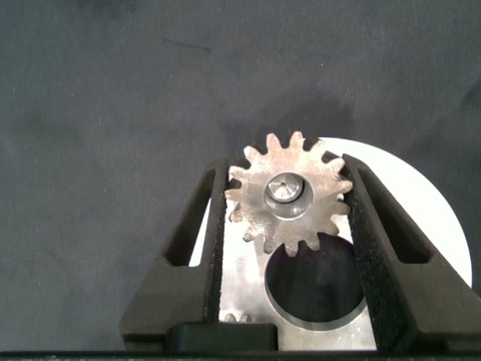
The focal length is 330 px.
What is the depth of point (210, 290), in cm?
7.3
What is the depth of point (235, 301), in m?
0.157
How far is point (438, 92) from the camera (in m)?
0.139
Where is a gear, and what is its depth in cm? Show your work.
Pixel: (290, 191)
Edge pixels: (282, 243), (296, 131)
Apparent span = sqrt((296 - 282)^2 + (243 - 131)^2) = 113 px
Physical span ≈ 3.7 cm
Distance = focal length * physical span / apparent span = 330 * 3.7 / 113 = 10.8 cm
